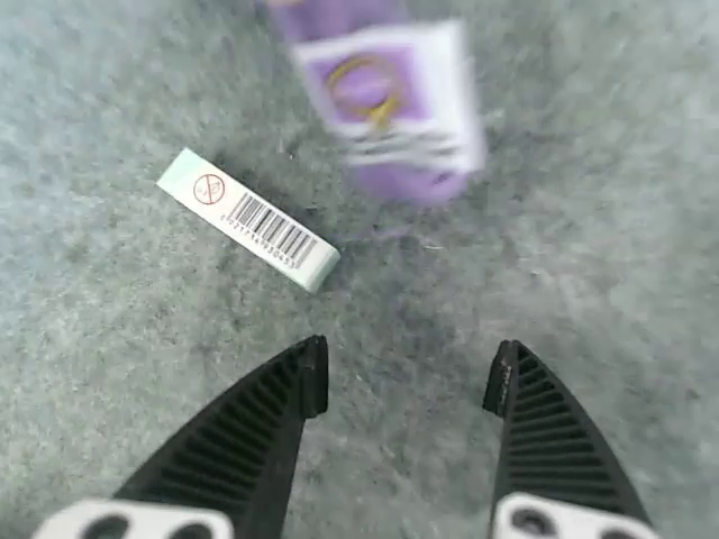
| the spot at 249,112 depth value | 17.8cm. |
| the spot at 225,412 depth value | 9.8cm. |
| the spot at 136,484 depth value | 7.9cm. |
